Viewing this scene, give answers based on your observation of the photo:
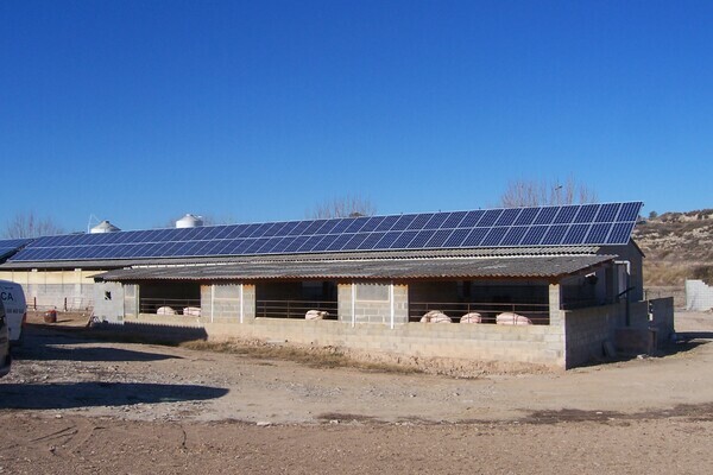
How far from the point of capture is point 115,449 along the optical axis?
938cm

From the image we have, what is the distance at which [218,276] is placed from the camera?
89.8 ft

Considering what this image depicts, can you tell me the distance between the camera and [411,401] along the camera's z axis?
48.0 ft

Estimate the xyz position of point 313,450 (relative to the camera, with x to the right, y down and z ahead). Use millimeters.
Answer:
(-558, 2746, 9609)

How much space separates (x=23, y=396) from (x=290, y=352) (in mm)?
11262

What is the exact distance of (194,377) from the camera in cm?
1769

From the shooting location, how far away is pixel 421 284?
2422cm

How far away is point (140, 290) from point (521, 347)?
18593 millimetres

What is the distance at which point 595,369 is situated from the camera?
20.0 metres

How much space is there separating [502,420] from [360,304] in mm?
11295

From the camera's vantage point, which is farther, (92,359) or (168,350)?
(168,350)

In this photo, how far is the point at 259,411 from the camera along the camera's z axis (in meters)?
13.1

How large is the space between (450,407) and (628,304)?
1354cm

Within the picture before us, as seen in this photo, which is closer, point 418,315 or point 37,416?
point 37,416

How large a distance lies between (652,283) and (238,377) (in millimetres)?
59311

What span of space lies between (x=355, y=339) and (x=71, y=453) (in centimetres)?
1461

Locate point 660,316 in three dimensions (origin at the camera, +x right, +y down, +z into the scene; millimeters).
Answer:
(12234, 3184, 30078)

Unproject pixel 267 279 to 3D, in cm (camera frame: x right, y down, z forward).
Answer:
(-307, 146, 2592)

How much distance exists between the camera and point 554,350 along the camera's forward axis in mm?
19844

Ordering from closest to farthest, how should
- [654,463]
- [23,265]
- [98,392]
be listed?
[654,463], [98,392], [23,265]

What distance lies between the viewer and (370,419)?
12.4m

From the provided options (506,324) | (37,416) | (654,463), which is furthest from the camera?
(506,324)

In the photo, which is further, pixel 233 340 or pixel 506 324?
pixel 233 340
